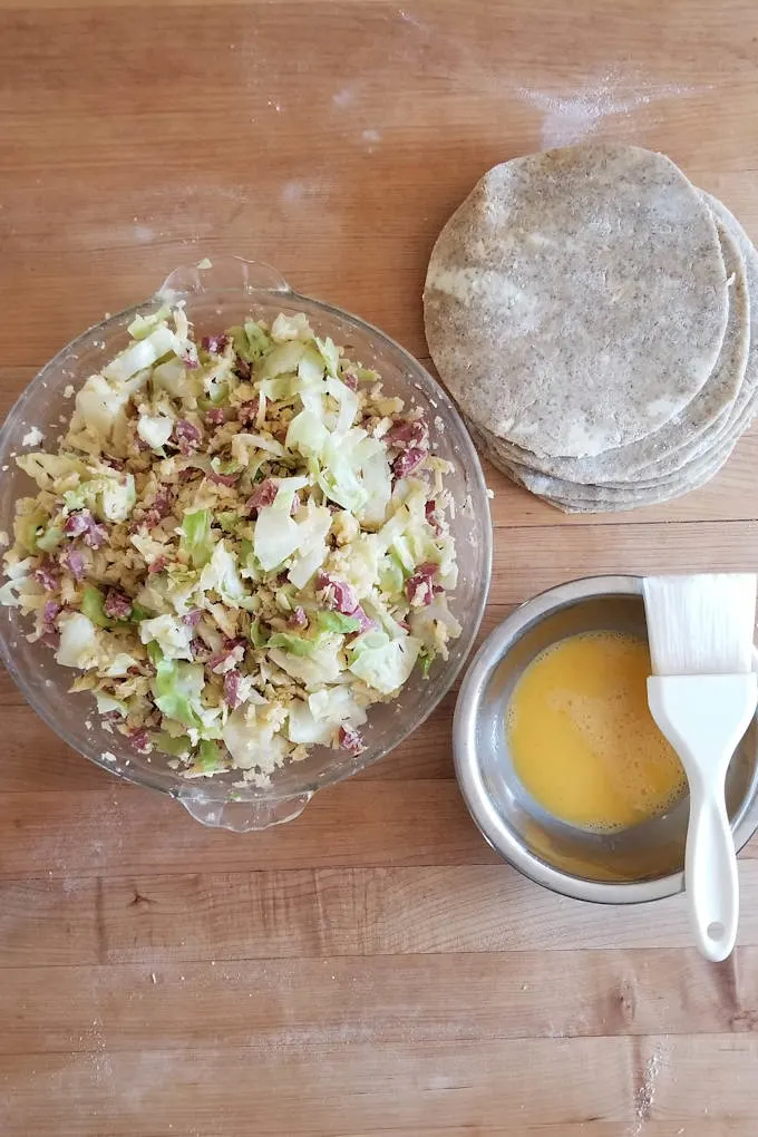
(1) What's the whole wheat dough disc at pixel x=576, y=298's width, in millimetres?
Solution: 154 mm.
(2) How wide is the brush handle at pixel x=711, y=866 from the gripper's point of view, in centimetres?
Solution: 2.3 cm.
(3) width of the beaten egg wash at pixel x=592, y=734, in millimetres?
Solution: 99 mm.
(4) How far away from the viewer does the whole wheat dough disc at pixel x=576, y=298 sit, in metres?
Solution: 0.775 m.
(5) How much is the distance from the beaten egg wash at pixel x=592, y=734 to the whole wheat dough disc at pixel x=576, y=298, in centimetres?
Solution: 22.2 cm.
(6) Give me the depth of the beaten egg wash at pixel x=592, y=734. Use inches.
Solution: 30.1 in.
